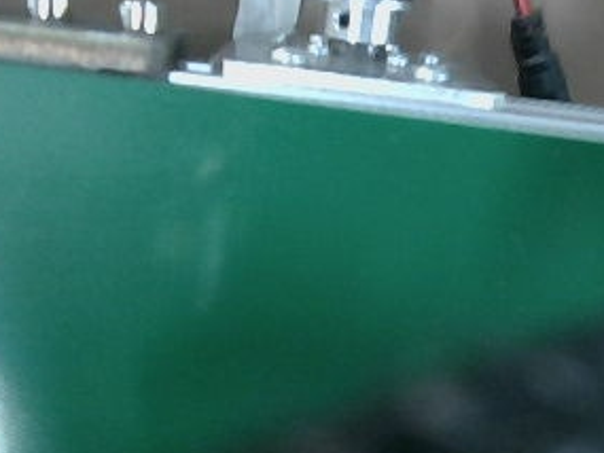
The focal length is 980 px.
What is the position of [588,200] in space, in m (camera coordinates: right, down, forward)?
(0.048, -0.004, 0.163)

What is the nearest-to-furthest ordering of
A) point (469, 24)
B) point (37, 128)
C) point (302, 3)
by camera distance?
point (37, 128), point (302, 3), point (469, 24)

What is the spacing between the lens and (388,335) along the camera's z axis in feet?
0.558

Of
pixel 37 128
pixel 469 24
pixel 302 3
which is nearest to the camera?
pixel 37 128

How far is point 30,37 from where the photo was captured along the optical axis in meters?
0.159

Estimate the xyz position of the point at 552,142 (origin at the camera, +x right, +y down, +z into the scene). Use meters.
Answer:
(0.042, -0.014, 0.161)

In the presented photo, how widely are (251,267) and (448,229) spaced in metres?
0.034

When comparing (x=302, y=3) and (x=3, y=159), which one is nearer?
(x=3, y=159)

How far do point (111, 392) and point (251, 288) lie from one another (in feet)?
0.101

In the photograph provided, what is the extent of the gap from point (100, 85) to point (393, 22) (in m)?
0.059

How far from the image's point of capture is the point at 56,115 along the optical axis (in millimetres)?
161

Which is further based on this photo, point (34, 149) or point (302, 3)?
point (302, 3)

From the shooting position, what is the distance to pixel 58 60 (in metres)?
0.159

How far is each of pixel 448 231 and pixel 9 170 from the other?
0.072 m

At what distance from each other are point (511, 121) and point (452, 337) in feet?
0.128

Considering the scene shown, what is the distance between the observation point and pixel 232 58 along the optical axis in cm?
16.6

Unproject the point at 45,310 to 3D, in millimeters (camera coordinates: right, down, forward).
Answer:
(-43, 14, 170)

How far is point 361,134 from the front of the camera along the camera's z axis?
16.1cm

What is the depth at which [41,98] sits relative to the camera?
16.0 cm

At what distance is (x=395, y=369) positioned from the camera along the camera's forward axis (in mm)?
172

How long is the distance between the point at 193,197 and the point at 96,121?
0.064 ft

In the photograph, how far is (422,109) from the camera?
0.161 metres

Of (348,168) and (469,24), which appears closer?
(348,168)
